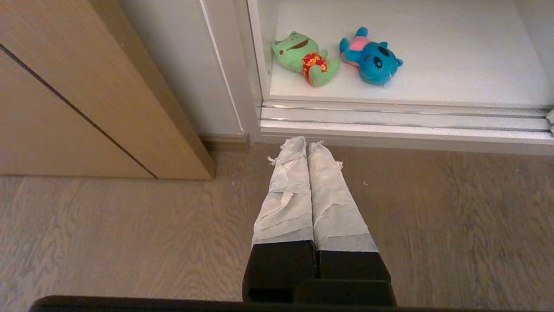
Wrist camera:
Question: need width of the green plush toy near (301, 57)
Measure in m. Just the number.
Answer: 0.101

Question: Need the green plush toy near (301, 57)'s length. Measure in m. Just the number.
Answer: 0.179

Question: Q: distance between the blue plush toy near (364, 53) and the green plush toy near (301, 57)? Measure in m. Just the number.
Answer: 0.167

